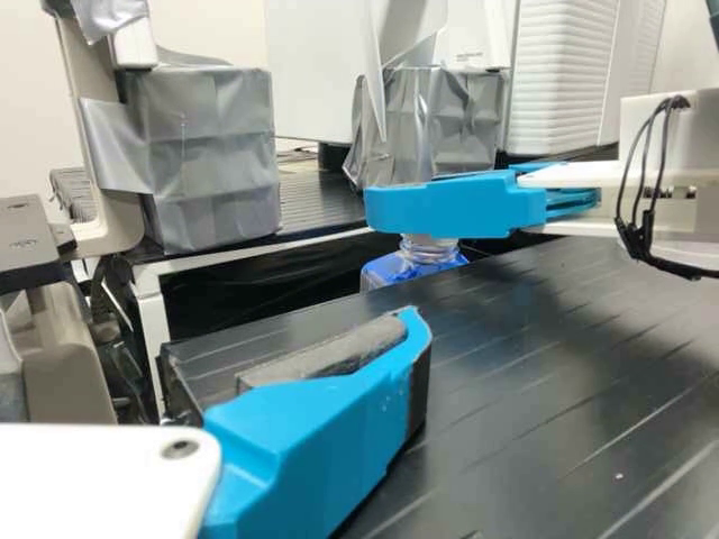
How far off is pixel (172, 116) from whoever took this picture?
11.8 in.
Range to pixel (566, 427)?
6.3 in.
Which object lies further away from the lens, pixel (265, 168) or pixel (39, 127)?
Pixel (39, 127).
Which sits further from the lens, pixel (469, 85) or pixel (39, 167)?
Pixel (39, 167).
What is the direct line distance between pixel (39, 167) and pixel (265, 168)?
30.9 in.
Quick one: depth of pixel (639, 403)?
6.8 in.
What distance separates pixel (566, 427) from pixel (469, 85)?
12.3 in.
